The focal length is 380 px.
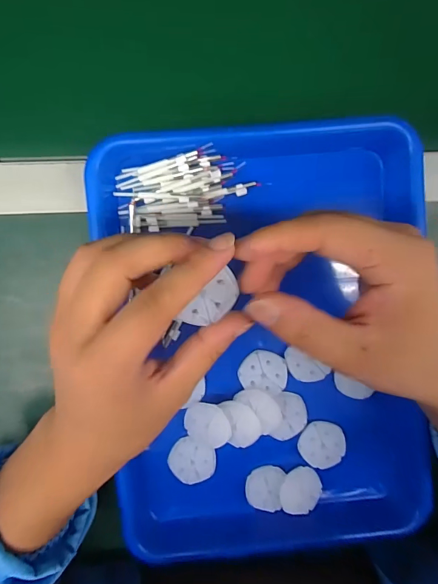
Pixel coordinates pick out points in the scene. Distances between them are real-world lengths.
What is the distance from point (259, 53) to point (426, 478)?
0.73 metres

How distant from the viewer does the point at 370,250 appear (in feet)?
0.61

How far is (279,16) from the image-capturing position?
2.211 ft

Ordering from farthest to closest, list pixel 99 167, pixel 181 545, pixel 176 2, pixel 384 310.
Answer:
pixel 176 2 > pixel 181 545 > pixel 99 167 > pixel 384 310

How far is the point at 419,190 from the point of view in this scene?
28.8cm

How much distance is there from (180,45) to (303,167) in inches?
21.72

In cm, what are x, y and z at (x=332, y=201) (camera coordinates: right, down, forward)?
(9.1, -7.3, 30.6)

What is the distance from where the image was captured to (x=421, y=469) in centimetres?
32.1

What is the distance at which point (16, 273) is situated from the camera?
0.30m

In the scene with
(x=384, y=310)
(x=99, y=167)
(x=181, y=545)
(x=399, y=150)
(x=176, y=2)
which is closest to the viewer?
(x=384, y=310)

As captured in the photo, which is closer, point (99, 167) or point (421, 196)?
point (99, 167)

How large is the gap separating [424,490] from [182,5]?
2.573 feet

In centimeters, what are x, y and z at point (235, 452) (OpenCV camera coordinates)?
(1.3, 13.3, 32.5)

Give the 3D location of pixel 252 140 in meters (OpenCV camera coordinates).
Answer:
(0.025, -0.116, 0.284)

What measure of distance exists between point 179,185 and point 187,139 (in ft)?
0.11

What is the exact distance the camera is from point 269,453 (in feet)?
1.07

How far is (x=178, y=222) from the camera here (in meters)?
0.29

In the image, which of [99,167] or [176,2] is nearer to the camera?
[99,167]

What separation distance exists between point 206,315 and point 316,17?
0.71 metres

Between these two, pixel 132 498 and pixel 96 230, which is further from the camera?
pixel 132 498

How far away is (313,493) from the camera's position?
1.083 ft

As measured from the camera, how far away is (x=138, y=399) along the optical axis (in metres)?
0.20

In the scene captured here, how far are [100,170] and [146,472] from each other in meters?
0.24
